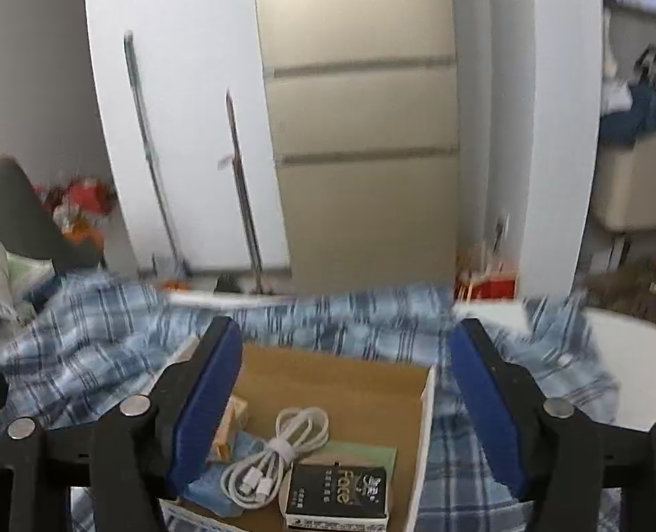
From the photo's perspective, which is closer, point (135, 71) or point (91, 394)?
point (91, 394)

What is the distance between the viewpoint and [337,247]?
1.25 m

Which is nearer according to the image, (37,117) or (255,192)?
(255,192)

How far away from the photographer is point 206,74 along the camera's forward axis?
1476 millimetres

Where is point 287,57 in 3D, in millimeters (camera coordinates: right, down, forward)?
(-110, -538, 978)

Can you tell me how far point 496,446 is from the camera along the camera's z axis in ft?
0.26

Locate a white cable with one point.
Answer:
(275,448)

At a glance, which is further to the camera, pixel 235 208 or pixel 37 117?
pixel 37 117

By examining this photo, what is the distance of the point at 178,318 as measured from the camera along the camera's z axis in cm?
49.2

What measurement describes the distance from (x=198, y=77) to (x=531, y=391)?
1.70 metres

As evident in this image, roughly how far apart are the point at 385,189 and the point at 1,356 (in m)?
1.00

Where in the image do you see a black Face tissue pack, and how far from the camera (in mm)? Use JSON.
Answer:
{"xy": [337, 493], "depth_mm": 241}

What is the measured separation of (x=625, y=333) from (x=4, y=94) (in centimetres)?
337.1

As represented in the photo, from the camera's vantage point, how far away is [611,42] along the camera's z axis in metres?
1.21

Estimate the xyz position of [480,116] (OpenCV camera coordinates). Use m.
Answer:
(0.609, -0.586, 1.492)

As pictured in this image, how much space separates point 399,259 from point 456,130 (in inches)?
16.82

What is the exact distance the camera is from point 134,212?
71.95 inches

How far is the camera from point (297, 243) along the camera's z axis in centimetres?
126.3

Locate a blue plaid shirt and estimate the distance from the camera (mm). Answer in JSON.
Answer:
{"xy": [94, 342], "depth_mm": 436}

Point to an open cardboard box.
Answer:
[422, 415]

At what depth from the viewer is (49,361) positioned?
0.40m
